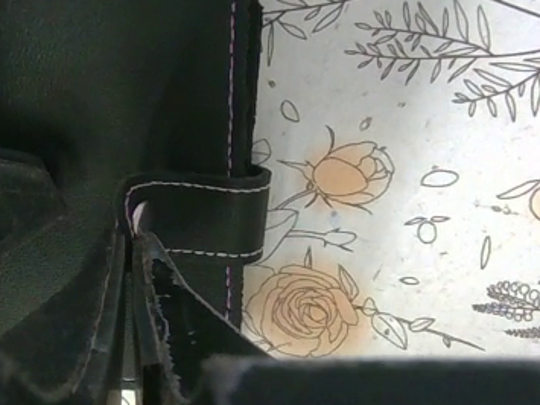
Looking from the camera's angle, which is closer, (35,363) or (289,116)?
(35,363)

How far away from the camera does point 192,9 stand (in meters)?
0.145

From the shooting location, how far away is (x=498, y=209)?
6.85 inches

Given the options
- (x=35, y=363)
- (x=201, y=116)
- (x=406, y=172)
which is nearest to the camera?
(x=35, y=363)

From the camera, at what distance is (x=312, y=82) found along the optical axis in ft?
0.547

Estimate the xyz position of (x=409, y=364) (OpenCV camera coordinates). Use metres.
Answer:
(0.007, 0.008, 0.037)

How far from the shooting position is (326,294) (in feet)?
0.596

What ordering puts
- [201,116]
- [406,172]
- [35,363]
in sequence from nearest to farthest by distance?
[35,363]
[201,116]
[406,172]

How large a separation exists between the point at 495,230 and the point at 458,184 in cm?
1.5

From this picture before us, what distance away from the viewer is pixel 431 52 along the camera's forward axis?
0.164 metres

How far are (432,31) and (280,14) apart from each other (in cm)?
3.5

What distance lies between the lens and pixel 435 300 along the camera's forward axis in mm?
181

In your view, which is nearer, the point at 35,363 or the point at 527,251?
the point at 35,363

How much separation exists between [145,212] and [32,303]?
0.046 m

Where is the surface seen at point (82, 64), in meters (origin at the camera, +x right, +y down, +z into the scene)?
(-0.044, -0.032, 0.149)

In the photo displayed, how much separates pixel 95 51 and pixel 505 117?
9.8 centimetres

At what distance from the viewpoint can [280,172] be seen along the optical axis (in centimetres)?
17.3

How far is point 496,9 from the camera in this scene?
16.1 centimetres

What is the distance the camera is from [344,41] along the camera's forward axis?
164 millimetres

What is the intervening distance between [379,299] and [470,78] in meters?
0.060

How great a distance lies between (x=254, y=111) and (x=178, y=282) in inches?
2.60

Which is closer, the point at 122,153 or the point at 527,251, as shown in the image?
the point at 122,153

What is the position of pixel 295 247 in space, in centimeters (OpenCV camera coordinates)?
(0.6, 1.2, 17.8)
